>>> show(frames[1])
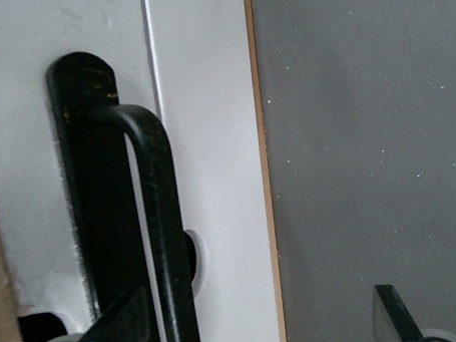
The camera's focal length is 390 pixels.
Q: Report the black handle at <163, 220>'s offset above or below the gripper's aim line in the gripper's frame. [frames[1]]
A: up by 4.3 centimeters
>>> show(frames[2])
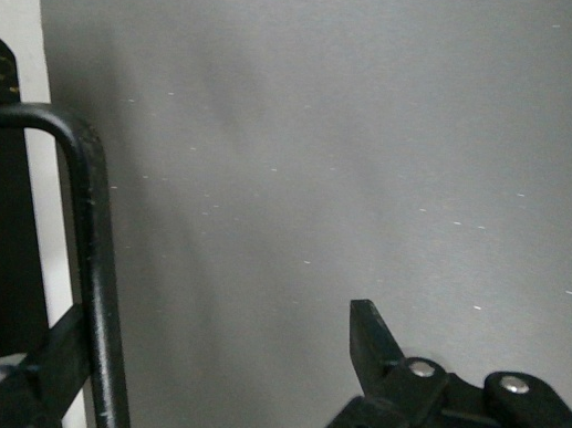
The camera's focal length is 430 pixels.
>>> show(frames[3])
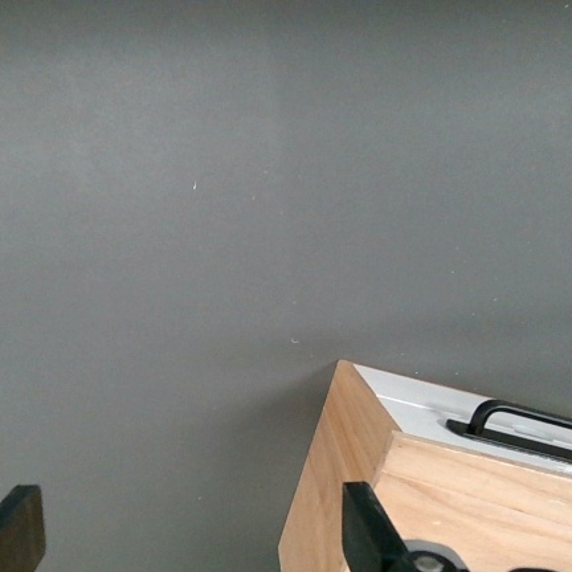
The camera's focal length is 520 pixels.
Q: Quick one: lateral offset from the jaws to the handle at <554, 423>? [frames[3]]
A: right by 28.8 centimeters
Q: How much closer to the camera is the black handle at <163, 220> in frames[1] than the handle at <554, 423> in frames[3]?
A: 28.7 centimeters
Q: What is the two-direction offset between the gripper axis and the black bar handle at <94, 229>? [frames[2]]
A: left by 4.0 centimeters and up by 4.5 centimeters
